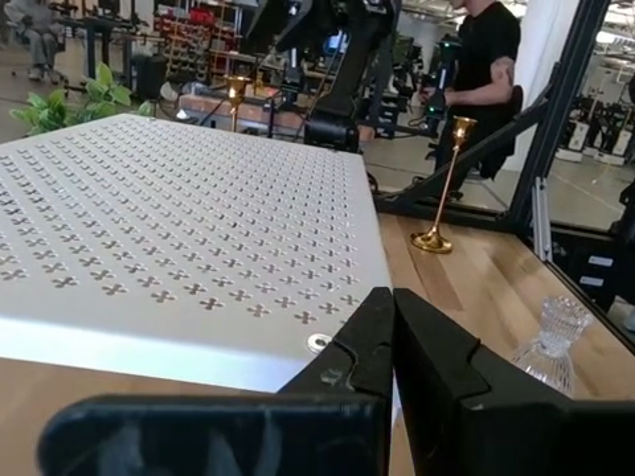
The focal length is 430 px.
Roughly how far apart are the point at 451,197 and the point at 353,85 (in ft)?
0.84

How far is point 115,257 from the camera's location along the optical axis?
0.487ft

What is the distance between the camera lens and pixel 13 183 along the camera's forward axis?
183 millimetres

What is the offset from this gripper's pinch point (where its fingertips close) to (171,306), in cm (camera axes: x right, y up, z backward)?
(-6.3, 0.0, -2.4)

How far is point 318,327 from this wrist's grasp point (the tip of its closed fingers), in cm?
3.5

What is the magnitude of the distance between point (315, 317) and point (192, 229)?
7.1cm

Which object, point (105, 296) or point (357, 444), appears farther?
point (105, 296)

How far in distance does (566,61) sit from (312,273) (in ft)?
2.26

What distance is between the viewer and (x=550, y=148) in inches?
26.93

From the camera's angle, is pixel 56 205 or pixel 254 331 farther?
pixel 56 205

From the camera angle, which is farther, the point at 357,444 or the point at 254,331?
the point at 254,331

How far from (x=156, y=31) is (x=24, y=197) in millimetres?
3616

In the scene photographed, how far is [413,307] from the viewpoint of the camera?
9.1 centimetres

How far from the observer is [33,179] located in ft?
0.63

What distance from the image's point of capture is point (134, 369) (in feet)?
0.40

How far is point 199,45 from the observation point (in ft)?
10.69

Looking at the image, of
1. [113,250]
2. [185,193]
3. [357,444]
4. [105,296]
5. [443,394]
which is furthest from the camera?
[185,193]

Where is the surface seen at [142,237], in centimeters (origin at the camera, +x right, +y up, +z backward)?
(-6.5, 0.0, -16.5)

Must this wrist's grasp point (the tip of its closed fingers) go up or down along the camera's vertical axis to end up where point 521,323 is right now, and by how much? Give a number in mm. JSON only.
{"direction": "down", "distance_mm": 76}

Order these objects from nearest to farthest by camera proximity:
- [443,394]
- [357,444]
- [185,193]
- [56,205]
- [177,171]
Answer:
[357,444], [443,394], [56,205], [185,193], [177,171]

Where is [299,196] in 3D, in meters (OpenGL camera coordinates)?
(-0.009, 0.023, -0.236)

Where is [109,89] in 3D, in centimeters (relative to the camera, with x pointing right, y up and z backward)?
(-23.6, 16.9, -50.6)

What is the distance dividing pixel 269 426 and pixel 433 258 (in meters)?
0.57

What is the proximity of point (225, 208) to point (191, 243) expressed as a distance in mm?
42

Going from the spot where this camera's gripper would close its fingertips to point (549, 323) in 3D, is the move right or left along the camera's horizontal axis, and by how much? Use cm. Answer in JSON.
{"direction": "right", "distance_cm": 16.5}

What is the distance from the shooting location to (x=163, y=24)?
3264 millimetres

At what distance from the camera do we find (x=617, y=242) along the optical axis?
2.371 ft
